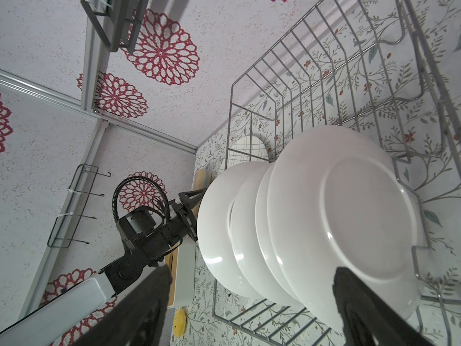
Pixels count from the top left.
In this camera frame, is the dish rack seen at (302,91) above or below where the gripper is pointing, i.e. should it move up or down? Direction: up.
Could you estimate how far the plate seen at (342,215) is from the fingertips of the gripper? Estimated at 114 mm.
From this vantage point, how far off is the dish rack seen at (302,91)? 419 mm from the camera.
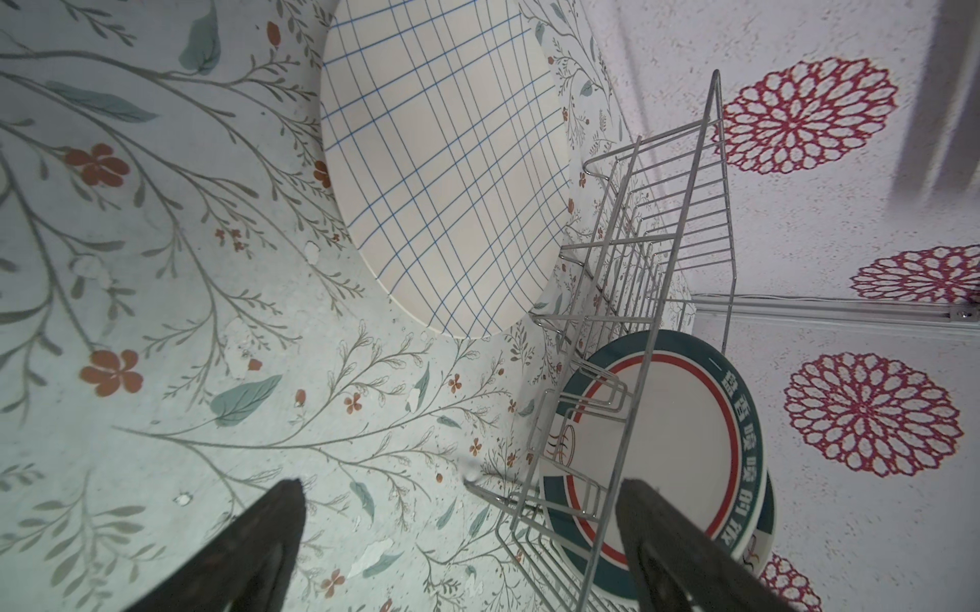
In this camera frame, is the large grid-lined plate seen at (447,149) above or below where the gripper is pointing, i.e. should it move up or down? Direction: up.
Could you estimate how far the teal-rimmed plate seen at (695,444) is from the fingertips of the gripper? Estimated at 269 mm.
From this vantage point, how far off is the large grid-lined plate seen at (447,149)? 246 mm from the camera.
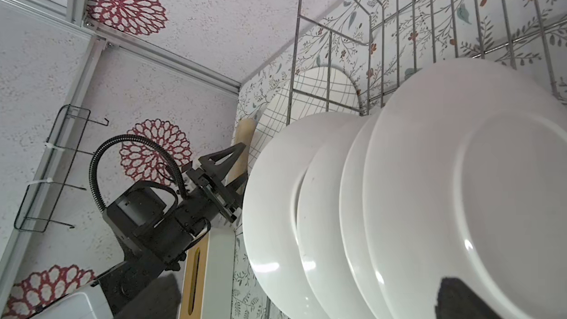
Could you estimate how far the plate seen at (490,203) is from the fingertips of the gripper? Estimated at 121 mm.
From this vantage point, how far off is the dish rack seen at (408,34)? 429 mm from the camera.
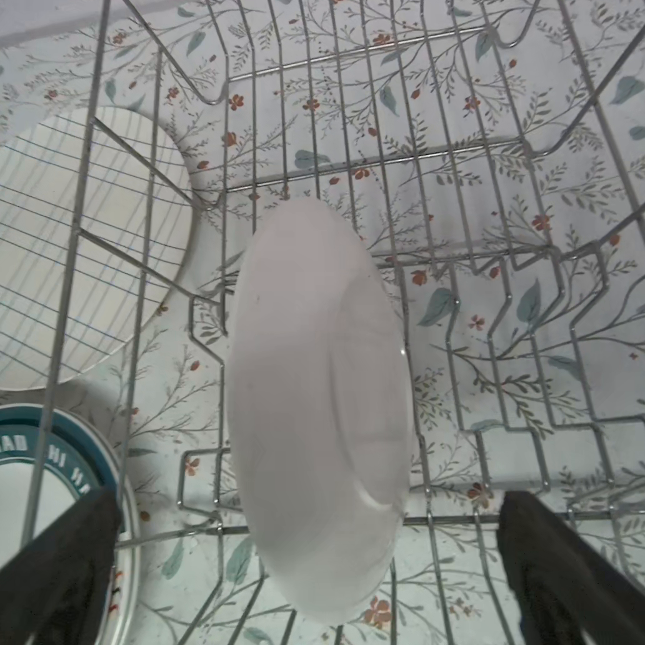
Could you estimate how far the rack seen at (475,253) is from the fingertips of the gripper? Estimated at 254 mm.
